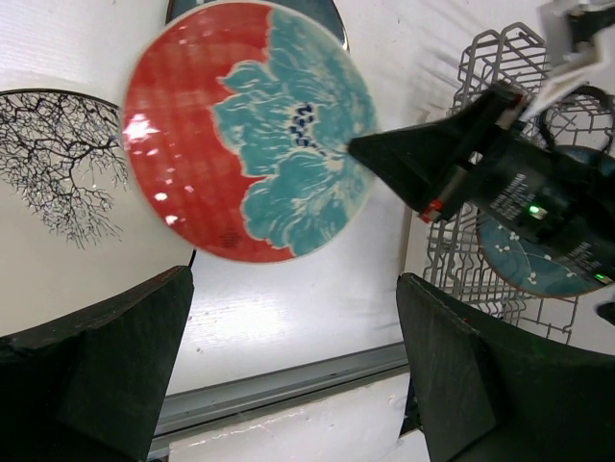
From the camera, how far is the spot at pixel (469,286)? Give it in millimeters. roughly 630 millimeters
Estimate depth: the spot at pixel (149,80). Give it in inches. roughly 11.6 inches
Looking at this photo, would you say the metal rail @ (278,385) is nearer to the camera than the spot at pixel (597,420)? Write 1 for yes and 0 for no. 0
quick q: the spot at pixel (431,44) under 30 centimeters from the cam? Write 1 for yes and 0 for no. 0
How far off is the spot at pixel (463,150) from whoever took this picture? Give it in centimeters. roughly 25.9 centimeters
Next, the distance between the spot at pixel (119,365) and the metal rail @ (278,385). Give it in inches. roughly 16.6 inches
